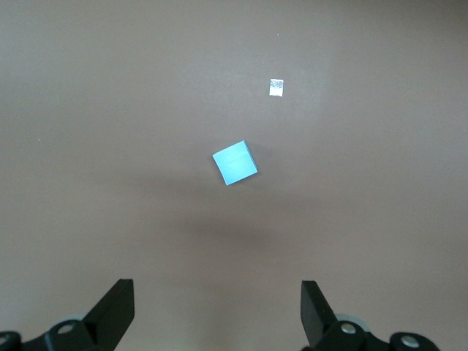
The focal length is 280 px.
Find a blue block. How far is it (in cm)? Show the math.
Location: (235, 162)
Opposite edges: (219, 170), (252, 155)
Size in the image = √((252 − 219)² + (170 − 155)²) = 36 px
Physical size ≈ 6.4 cm
Depth = focal length × physical size / size in the image = 280 × 6.4 / 36 = 49.8 cm
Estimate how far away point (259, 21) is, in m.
0.510
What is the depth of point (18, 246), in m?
0.602
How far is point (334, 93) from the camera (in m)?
0.529
